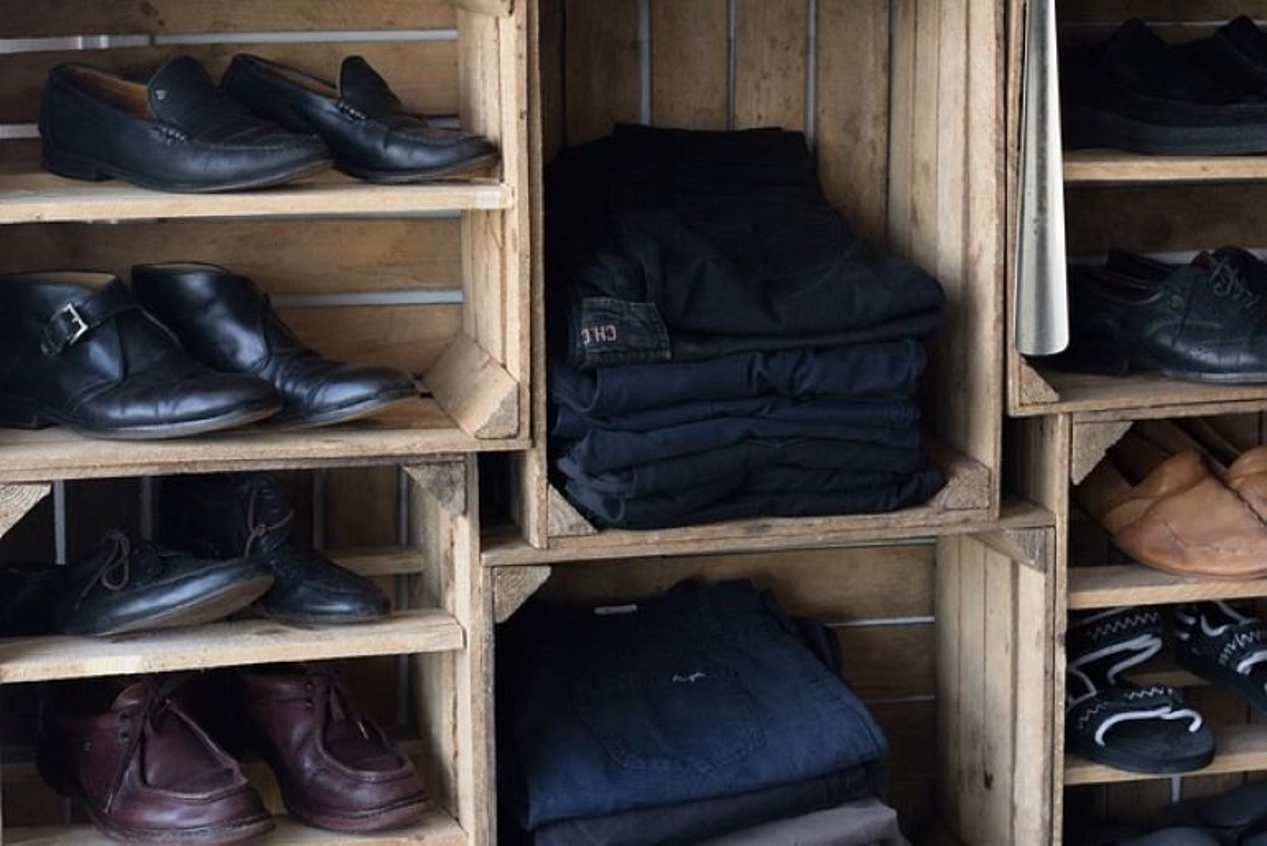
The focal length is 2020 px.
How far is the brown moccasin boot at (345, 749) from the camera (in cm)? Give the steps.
Opposite edges: (294, 664), (373, 833)
Physical span across the view ≈ 21.8 cm
Span in the image = √((373 - 294)² + (833 - 664)²) = 187 px
Depth = focal length · physical span / span in the image = 2020 · 21.8 / 187 = 235.5 cm
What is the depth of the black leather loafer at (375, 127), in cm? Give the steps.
Opposite edges: (222, 78), (495, 152)
Physical span across the view ≈ 32.0 cm
Span in the image = √((495 - 222)² + (152 - 78)²) = 283 px
Depth = focal length · physical span / span in the image = 2020 · 32.0 / 283 = 228.4 cm
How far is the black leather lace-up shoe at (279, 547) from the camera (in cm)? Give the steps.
Opposite edges: (167, 476), (376, 620)
Physical span across the view ≈ 29.6 cm
Span in the image = √((376 - 167)² + (620 - 476)²) = 254 px
Depth = focal length · physical span / span in the image = 2020 · 29.6 / 254 = 235.4 cm
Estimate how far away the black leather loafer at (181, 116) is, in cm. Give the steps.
Opposite edges: (39, 138), (321, 140)
Physical span across the view ≈ 31.2 cm
Span in the image = √((321 - 39)² + (140 - 138)²) = 282 px
Depth = focal length · physical span / span in the image = 2020 · 31.2 / 282 = 223.5 cm
